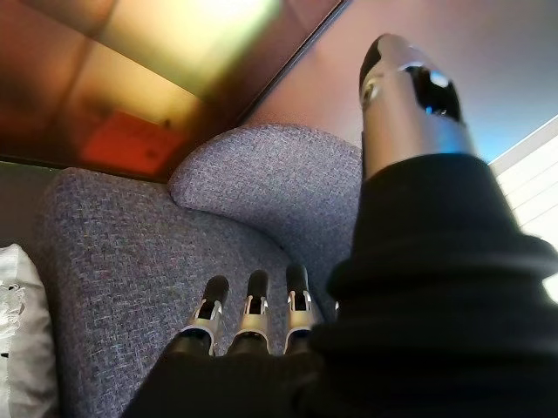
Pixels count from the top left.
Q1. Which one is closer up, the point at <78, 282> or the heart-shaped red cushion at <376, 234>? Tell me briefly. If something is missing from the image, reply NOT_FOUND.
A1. NOT_FOUND

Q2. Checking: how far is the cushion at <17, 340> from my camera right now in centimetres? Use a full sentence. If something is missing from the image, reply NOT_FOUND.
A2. Relative to the camera, the cushion at <17, 340> sits at a depth of 28.4 cm.

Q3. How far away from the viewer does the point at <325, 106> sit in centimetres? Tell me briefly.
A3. The camera depth at the point at <325, 106> is 99.3 cm.

